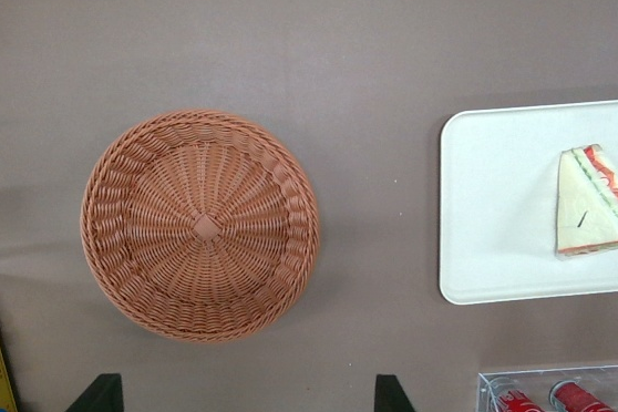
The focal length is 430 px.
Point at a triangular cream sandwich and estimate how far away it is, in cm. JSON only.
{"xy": [595, 205], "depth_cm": 52.1}
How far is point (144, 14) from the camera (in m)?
0.520
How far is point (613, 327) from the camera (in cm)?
63.5
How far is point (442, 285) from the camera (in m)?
0.607
